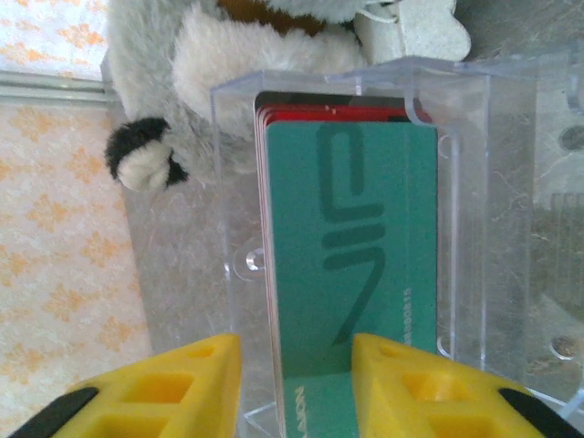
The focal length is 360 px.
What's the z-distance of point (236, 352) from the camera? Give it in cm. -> Approximately 8.4 cm.
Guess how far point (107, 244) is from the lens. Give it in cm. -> Around 59.8 cm.
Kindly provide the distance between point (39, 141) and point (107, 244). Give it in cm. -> Approximately 18.9 cm.
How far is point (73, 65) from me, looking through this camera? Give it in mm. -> 531 mm or so.
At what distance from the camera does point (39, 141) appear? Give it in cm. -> Looks like 55.5 cm.
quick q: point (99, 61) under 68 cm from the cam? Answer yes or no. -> Yes
